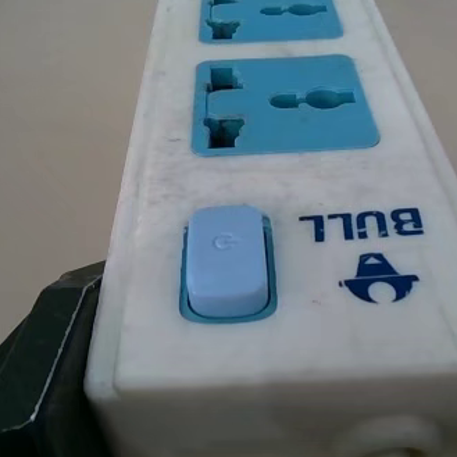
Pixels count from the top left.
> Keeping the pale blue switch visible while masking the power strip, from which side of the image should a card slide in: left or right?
right
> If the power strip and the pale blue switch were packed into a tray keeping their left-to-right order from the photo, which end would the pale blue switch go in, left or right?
left
